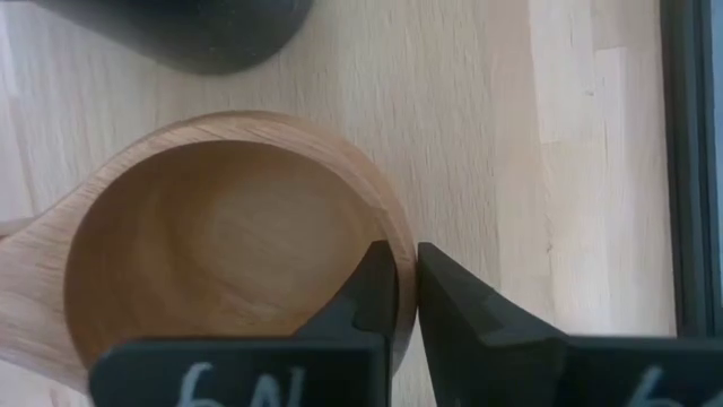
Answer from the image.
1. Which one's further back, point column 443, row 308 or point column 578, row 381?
point column 443, row 308
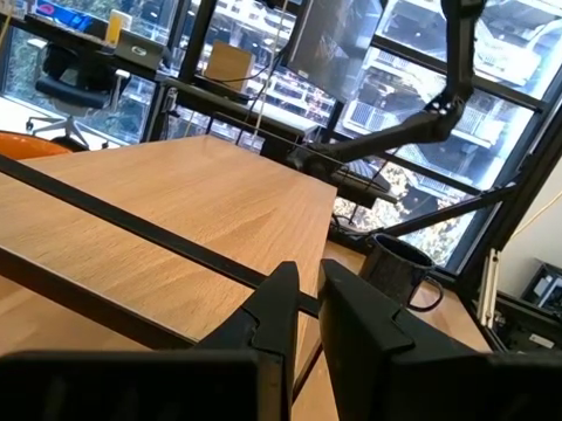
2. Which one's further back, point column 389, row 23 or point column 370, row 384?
point column 389, row 23
